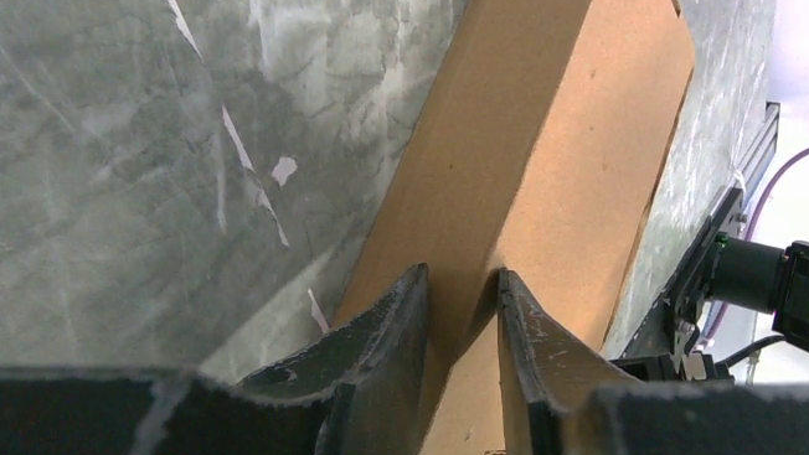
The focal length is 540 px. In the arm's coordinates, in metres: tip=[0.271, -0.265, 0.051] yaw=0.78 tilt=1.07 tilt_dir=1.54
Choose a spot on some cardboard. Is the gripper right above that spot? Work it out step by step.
Cardboard: pixel (520, 192)
Where the gripper would land: (377, 253)
Error right in the picture ≈ 0.006 m
Error up in the picture ≈ 0.025 m
Picture right, in the arm's axes = (cos(yaw), sin(yaw)) = (cos(0.78), sin(0.78)) = (0.711, 0.703)
Picture up, in the arm's axes = (-sin(yaw), cos(yaw)) = (-0.703, 0.711)
Move = error right × picture right + error up × picture up = 0.006 × (0.711, 0.703) + 0.025 × (-0.703, 0.711) = (-0.013, 0.022) m
Goal = tip + move = (0.271, -0.265) + (-0.013, 0.022) = (0.258, -0.243) m
Length of the move = √((-0.013)² + 0.022²) = 0.026 m
Lined up (within 0.02 m)? 0.026 ≥ 0.02, so no
